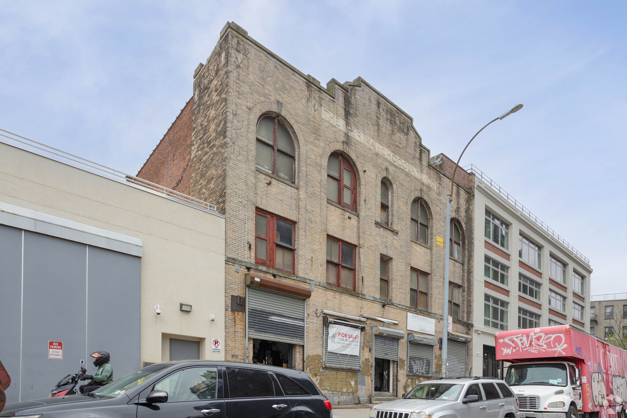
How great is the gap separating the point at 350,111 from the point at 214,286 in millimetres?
10166

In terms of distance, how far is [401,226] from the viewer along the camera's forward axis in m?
24.6

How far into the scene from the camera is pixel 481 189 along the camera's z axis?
31703mm

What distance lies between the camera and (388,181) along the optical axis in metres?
24.3

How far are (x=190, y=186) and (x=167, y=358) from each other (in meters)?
6.77

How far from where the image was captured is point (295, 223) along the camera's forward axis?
19.5 metres

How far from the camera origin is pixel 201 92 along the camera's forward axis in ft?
64.4

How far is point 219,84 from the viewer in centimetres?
1838

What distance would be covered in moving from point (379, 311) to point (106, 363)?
14.1 meters

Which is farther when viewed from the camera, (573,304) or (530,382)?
(573,304)

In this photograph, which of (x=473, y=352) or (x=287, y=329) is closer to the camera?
(x=287, y=329)

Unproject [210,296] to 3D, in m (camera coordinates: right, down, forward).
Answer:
(-2.98, 2.54, 15.98)

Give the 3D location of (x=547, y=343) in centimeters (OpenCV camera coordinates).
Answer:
(667, 382, 1572)

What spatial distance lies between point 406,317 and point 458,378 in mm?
11506

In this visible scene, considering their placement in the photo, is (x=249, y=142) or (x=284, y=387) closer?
(x=284, y=387)

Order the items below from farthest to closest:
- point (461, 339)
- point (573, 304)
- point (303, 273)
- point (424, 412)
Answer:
point (573, 304) > point (461, 339) > point (303, 273) > point (424, 412)

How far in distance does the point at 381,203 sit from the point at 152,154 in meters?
11.3

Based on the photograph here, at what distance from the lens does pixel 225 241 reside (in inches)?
663

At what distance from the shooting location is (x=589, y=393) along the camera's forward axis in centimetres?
1555

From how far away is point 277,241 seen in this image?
18766 mm

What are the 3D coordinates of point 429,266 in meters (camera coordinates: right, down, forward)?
(5.58, 2.75, 26.39)

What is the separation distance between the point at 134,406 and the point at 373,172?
57.6ft

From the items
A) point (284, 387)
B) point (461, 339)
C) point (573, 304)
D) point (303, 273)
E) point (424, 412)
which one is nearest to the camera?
point (284, 387)
